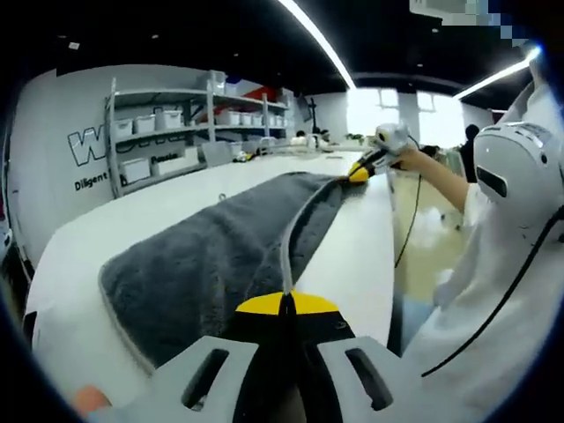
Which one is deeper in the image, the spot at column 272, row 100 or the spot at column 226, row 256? The spot at column 272, row 100.
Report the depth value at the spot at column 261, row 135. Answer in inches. 172.4 inches.
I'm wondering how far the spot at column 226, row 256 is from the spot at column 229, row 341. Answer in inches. 6.3 inches.
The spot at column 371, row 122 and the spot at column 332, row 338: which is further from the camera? The spot at column 371, row 122.
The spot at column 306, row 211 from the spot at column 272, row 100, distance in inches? 217.1 inches.
